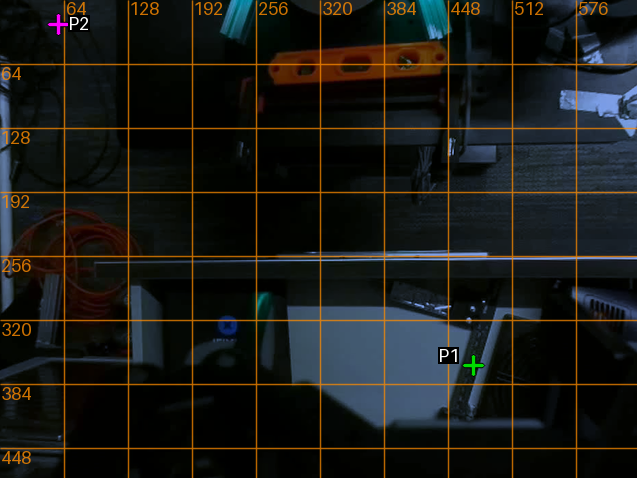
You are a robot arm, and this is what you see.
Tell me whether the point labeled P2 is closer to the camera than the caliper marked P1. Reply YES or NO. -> NO
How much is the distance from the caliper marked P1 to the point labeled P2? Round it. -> 1.51 meters
